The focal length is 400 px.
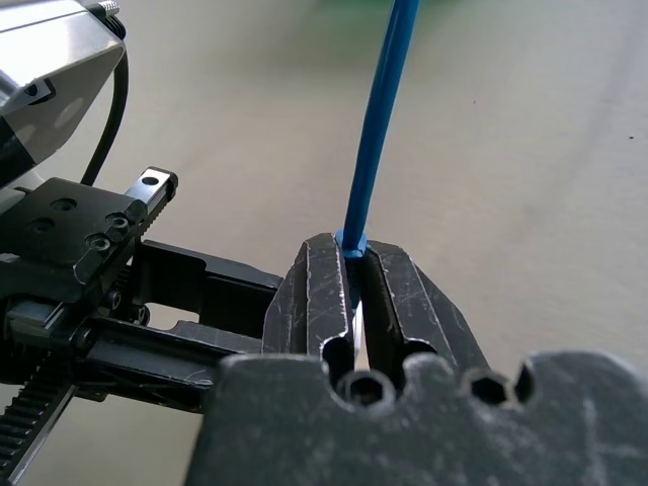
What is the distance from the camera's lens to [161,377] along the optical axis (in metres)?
0.092

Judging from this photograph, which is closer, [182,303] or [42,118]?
[42,118]

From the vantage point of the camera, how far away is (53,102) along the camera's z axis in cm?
9.0

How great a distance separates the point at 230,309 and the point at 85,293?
0.045 m

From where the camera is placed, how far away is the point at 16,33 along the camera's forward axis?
8.1cm

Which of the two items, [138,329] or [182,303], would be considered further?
[182,303]

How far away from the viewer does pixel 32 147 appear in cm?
9.9

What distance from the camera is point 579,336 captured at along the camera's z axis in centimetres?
13.0

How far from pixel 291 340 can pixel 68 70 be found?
0.077m

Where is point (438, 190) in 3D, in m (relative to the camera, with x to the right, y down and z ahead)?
(0.053, -0.023, 0.176)

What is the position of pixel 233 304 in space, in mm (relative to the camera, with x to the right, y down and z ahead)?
(-28, 20, 129)

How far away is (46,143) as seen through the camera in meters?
0.103

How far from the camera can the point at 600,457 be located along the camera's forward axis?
40 mm

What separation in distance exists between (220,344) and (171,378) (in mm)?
13

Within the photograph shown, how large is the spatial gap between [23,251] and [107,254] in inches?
0.71

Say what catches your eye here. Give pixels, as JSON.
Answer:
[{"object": "blue cable", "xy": [377, 131]}]

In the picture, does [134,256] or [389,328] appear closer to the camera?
[389,328]

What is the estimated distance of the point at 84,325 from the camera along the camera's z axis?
9.6 cm
